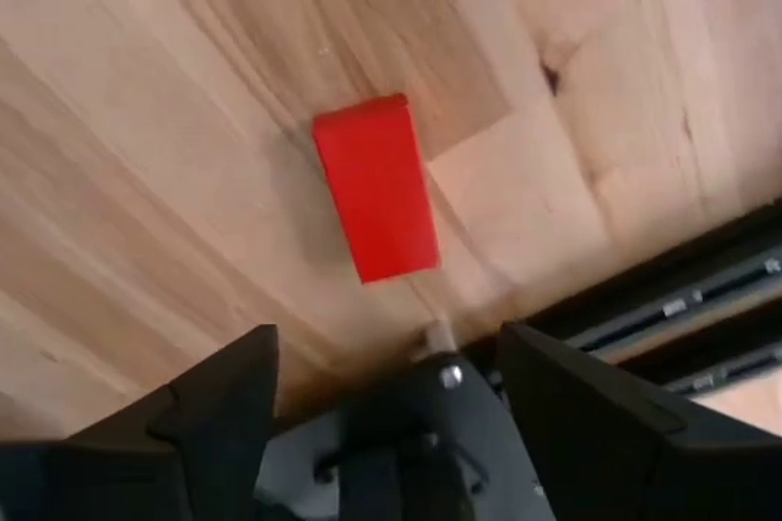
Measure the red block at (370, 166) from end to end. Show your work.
Real size ≈ 6.0 cm
Edge pixels: (357, 106), (396, 275)
Apparent size = √((396 − 357)² + (275 − 106)²) = 173 px
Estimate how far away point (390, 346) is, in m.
0.215
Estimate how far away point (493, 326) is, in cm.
21.1
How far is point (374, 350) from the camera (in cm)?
21.6
